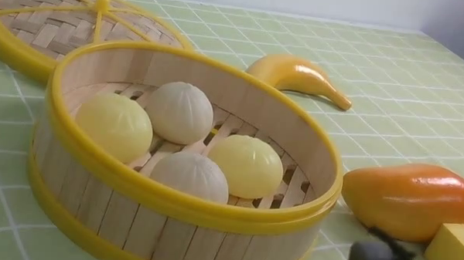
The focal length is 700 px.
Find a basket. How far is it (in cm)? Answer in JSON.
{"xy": [209, 249], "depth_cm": 42.1}
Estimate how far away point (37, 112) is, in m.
0.559
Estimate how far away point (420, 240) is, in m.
0.551
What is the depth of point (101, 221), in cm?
42.7
